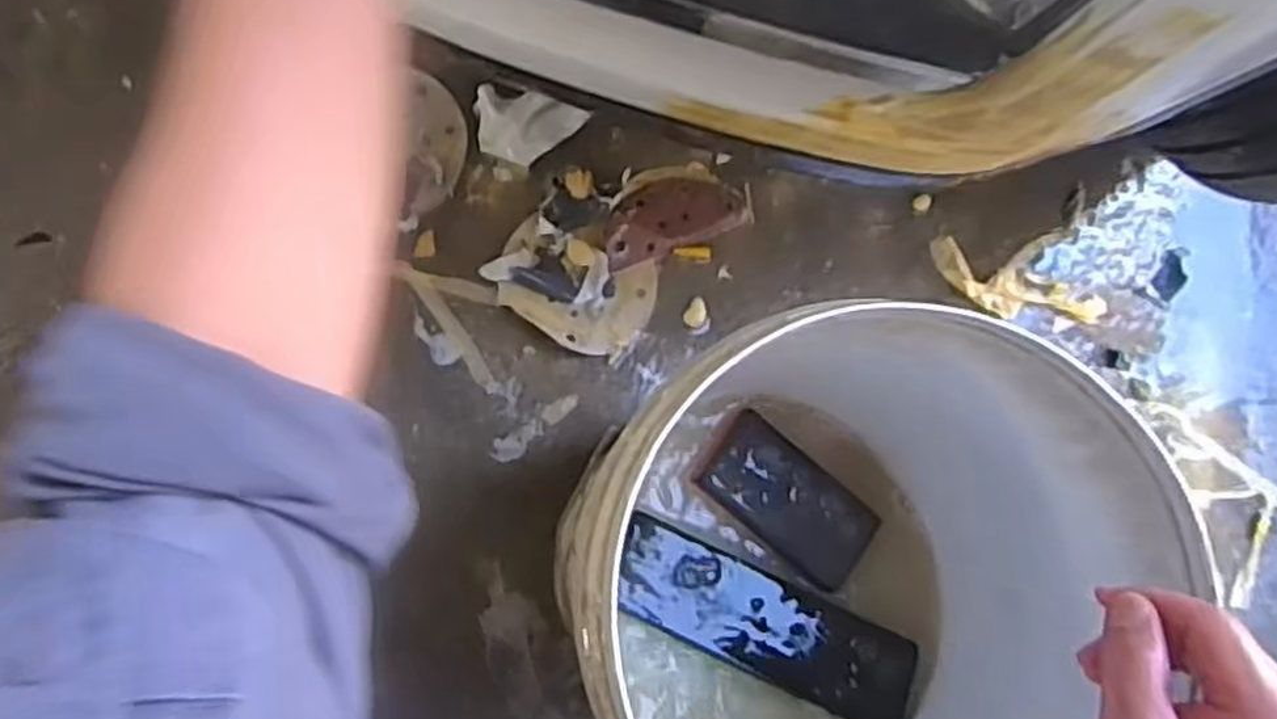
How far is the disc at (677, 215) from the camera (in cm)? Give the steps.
Edge pixels: (604, 244), (747, 196)
True size ≈ 14.1 cm
Apparent size = √((747 − 604)² + (244 − 196)²) = 151 px
Focal length ≈ 880 px
Depth = focal length × true size / apparent size = 880 × 14.1 / 151 = 82.2 cm
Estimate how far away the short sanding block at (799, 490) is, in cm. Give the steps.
Edge pixels: (713, 441), (858, 563)
True size ≈ 14.0 cm
Apparent size = √((858 − 713)² + (563 − 441)²) = 189 px
Depth = focal length × true size / apparent size = 880 × 14.0 / 189 = 65.2 cm
